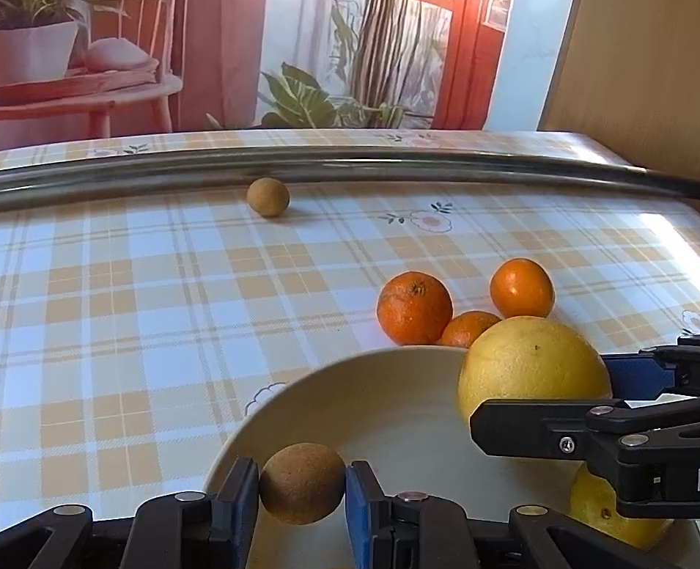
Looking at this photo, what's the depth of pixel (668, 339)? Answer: approx. 13.1 inches
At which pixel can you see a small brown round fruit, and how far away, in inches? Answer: (302, 482), 5.5 inches
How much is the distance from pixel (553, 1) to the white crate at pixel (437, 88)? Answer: The camera can't see the white crate from here.
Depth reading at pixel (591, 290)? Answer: approx. 14.2 inches
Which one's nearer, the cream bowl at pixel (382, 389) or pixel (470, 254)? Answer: the cream bowl at pixel (382, 389)
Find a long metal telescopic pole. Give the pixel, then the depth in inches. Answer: (236, 177), 14.9 inches
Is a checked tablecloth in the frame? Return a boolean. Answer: true
